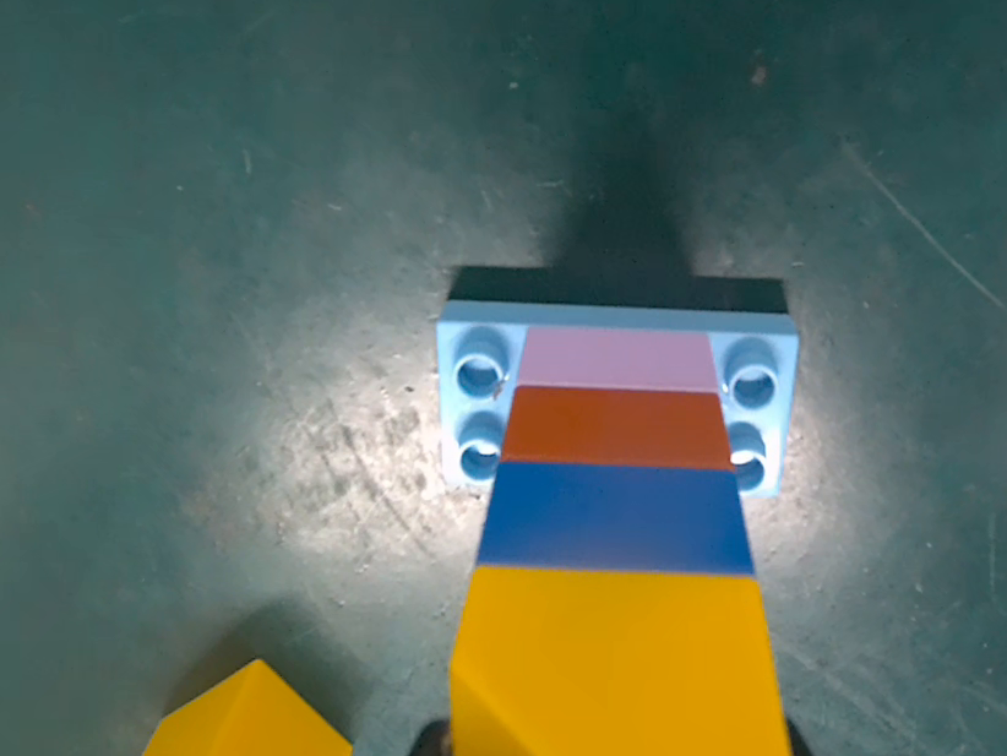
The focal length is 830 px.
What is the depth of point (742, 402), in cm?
14.9
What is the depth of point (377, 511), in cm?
16.5
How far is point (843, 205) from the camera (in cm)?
14.1
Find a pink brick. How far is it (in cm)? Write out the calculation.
Pixel: (572, 355)
Opposite edges: (521, 356), (712, 363)
Apparent span = sqrt((712 - 521)^2 + (363 - 356)^2) = 191 px
Actual span: about 3.2 cm
Distance from the camera = focal length * actual span / apparent span = 830 * 3.2 / 191 = 13.9 cm
